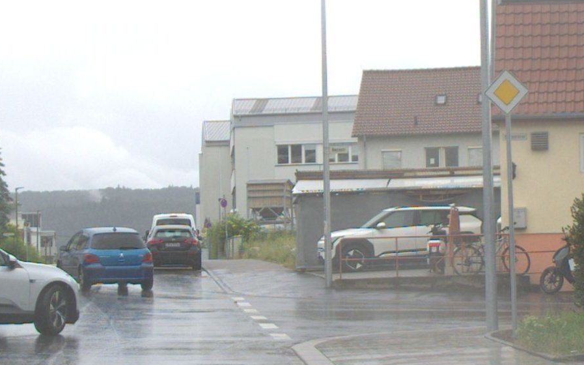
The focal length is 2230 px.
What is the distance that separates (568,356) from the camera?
23592 millimetres

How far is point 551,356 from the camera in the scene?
2401cm

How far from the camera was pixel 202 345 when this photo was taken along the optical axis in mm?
70495

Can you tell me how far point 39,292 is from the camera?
32.3 meters

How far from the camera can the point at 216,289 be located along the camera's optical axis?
70.5m

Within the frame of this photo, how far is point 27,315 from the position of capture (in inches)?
1267

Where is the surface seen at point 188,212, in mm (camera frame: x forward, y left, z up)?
(77053, 3580, -1036)

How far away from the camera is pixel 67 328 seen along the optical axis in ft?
108

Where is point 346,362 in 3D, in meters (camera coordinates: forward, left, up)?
(24.74, -0.61, -1.99)

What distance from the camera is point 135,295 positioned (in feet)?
171

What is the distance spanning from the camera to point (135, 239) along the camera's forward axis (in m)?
52.2

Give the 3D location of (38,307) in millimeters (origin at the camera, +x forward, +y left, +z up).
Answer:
(32384, 3688, -1810)
